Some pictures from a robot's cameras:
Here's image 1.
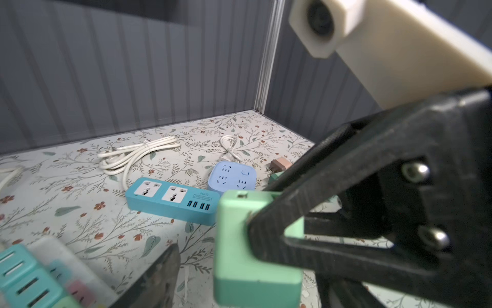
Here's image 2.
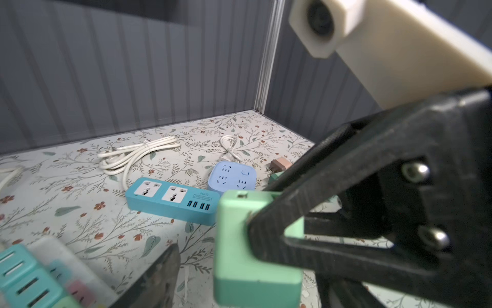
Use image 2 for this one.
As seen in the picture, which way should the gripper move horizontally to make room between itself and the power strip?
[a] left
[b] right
b
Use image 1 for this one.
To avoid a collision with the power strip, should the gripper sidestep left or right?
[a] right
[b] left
a
